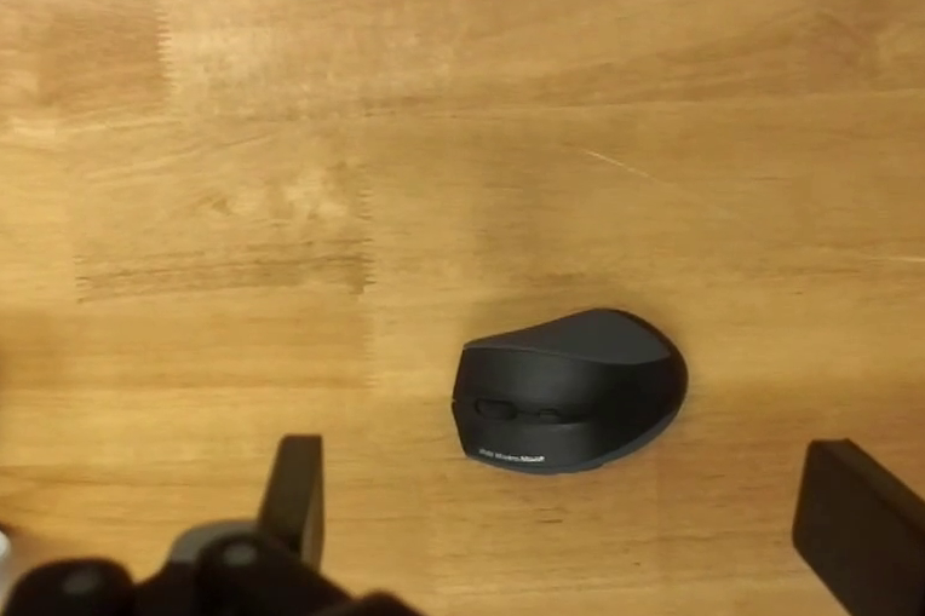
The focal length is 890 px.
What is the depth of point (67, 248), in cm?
40.2
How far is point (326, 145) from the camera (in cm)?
38.4
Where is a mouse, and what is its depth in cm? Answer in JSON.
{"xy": [570, 384], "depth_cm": 37.6}
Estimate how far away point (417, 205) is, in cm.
38.9
